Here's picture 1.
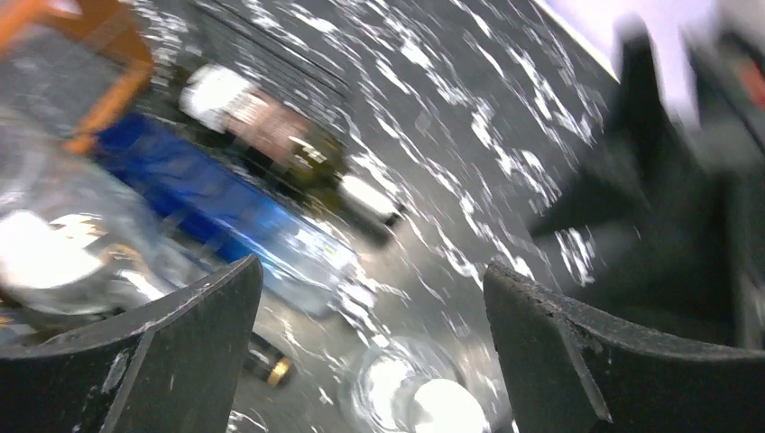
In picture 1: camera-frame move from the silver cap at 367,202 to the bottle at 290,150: 8 centimetres to the left, 5 centimetres up and 1 centimetre back
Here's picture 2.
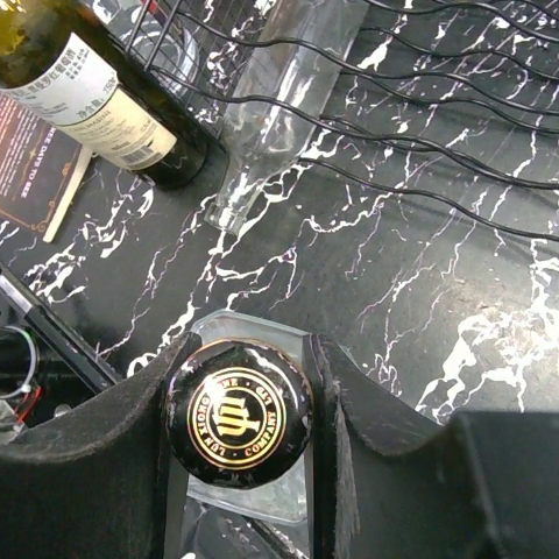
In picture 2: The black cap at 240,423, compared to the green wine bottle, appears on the right side in the image.
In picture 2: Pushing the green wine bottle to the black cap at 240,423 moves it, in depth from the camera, closer
